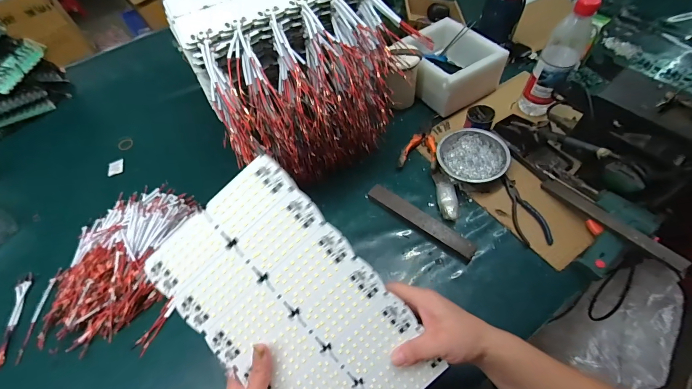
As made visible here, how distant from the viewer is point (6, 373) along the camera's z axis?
0.49 meters

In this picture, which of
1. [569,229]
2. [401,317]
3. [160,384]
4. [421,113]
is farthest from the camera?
[421,113]

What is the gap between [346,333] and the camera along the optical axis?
0.34 m

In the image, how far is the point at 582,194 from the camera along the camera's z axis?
1.815 feet

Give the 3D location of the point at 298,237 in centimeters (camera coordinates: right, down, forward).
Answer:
(-5.0, 4.6, 34.0)

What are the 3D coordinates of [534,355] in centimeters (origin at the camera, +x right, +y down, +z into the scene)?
(20.6, 17.6, 34.9)

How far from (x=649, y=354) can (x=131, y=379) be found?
0.89 m

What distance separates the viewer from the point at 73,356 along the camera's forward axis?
1.607 ft

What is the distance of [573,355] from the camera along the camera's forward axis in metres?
0.65

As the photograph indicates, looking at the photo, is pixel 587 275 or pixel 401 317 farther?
pixel 587 275

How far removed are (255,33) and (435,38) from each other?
1.574ft

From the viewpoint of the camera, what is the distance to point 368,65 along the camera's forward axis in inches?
19.78

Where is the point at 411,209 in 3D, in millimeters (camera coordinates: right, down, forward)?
(118, 26, 581)

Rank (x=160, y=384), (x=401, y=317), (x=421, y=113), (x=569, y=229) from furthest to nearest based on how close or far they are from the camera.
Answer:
1. (x=421, y=113)
2. (x=569, y=229)
3. (x=160, y=384)
4. (x=401, y=317)

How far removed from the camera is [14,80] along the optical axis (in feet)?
2.46

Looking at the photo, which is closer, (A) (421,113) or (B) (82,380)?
(B) (82,380)

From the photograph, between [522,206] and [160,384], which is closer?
[160,384]

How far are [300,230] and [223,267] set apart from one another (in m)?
0.09

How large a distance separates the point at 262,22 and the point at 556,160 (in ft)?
1.88

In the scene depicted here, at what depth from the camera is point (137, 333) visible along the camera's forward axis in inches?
20.04

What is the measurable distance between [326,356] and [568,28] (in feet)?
2.04

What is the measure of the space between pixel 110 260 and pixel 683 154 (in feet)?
2.93

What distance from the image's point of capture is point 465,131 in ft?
2.06
